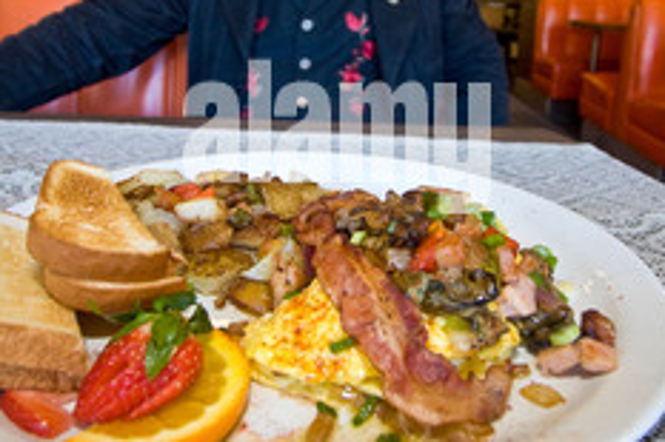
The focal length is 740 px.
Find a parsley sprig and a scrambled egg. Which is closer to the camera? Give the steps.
Parsley sprig: at (164, 326), depth ≈ 28.0 cm
Scrambled egg: at (335, 355), depth ≈ 31.0 cm
Compare the depths: 28.0 < 31.0
Answer: parsley sprig
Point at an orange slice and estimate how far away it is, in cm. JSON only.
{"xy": [175, 417], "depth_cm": 25.8}
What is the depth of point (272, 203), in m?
0.45
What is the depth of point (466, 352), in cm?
32.5
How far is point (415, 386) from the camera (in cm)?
28.0
